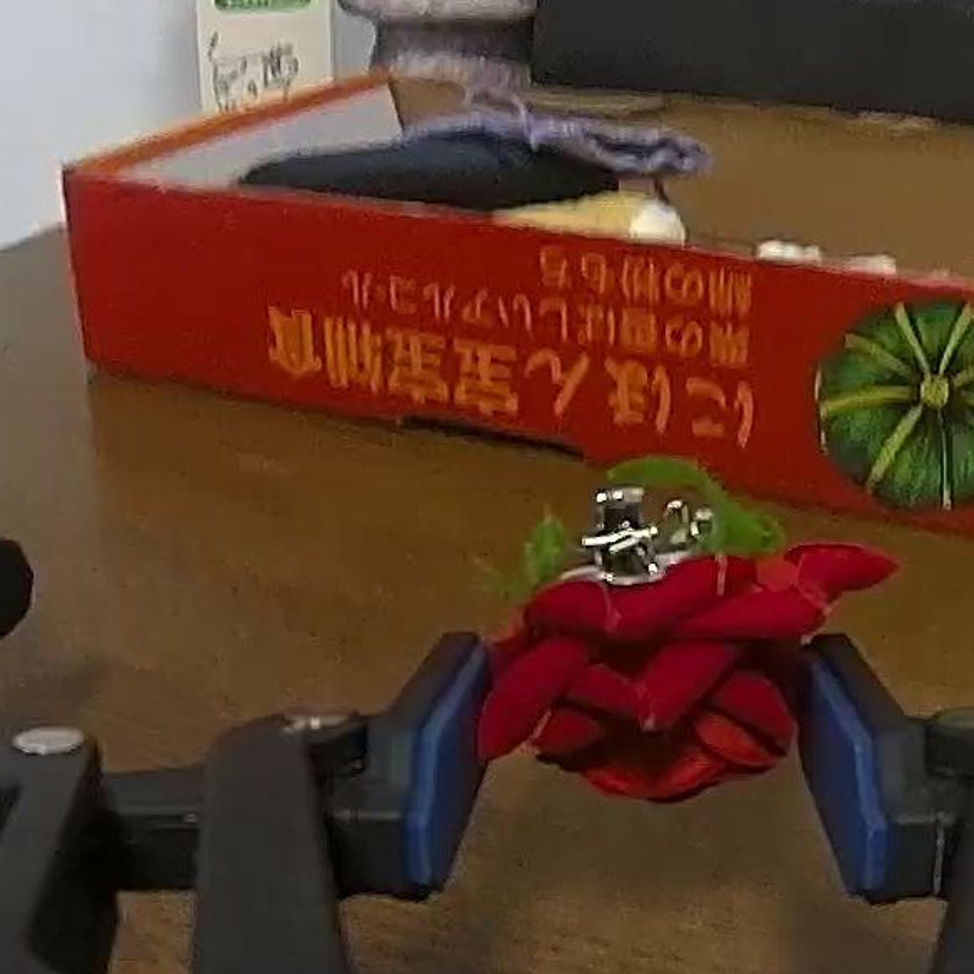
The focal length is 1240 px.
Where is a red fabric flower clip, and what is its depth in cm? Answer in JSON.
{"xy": [664, 684], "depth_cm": 12.9}
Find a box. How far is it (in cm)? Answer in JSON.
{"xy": [924, 391], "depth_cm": 31.4}
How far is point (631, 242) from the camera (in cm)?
32.4
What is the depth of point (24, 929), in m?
0.061
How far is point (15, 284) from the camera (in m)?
0.500
